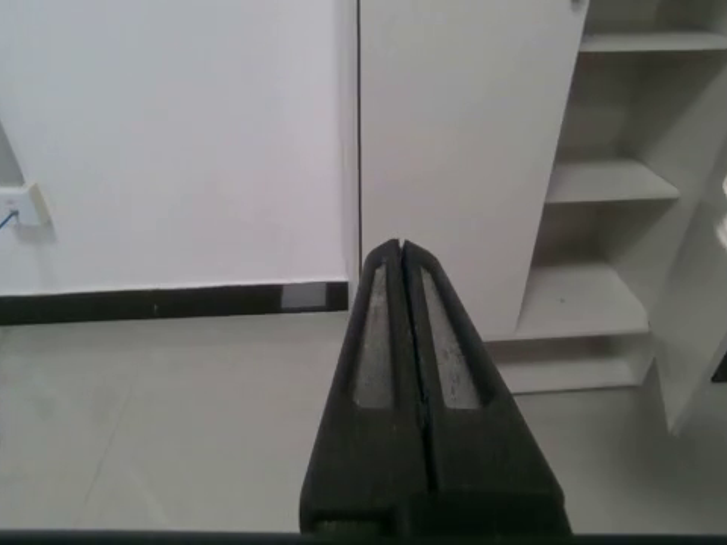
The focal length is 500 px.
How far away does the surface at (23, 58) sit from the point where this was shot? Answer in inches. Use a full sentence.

The surface at (23, 58) sits 27.7 inches from the camera.

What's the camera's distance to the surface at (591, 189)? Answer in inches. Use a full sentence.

In camera coordinates, the surface at (591, 189) has a depth of 27.9 inches.

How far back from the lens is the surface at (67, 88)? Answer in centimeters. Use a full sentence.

The camera is separated from the surface at (67, 88) by 73.0 centimeters.

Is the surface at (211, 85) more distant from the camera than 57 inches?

no

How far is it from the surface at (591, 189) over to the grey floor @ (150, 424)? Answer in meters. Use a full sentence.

The surface at (591, 189) and the grey floor @ (150, 424) are 0.756 meters apart.

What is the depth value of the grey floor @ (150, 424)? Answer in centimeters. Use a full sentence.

From the viewpoint of this photo, the grey floor @ (150, 424) is 77.3 centimeters away.

